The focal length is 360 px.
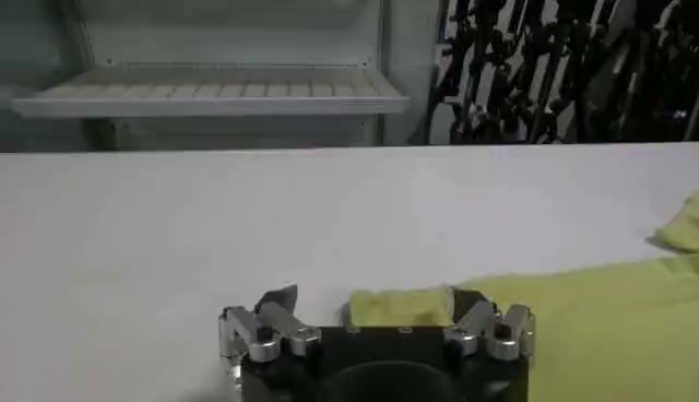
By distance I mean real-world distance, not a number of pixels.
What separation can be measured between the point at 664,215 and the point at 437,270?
268 mm

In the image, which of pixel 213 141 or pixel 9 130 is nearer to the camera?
pixel 9 130

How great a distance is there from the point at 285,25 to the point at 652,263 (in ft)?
3.714

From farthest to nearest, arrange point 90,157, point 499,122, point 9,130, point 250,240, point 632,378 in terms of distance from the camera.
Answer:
point 499,122 > point 9,130 > point 90,157 > point 250,240 > point 632,378

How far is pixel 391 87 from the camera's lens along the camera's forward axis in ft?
3.253

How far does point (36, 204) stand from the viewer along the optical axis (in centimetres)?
32.7

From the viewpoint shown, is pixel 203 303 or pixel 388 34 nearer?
pixel 203 303

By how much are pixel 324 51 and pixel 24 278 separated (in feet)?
3.588

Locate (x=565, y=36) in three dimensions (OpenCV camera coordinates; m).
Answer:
(0.635, -0.500, 1.057)

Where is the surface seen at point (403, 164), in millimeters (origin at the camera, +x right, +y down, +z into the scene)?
(64, -50, 435)

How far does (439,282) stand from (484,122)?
88.2 centimetres

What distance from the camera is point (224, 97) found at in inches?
34.00

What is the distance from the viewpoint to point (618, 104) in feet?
3.833

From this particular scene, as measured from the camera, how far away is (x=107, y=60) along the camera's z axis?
1088 mm

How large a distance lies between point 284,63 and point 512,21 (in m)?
0.684

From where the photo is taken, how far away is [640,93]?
1.145 meters

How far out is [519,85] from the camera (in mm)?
1103

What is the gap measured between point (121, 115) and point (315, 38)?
625mm

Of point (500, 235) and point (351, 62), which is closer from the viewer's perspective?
point (500, 235)

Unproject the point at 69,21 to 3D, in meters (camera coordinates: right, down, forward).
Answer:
(-0.799, -0.524, 1.017)

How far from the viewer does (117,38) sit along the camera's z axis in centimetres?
107.0

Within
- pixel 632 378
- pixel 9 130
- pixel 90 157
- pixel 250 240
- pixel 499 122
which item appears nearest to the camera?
pixel 632 378

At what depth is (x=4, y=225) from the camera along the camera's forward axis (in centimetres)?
29.9
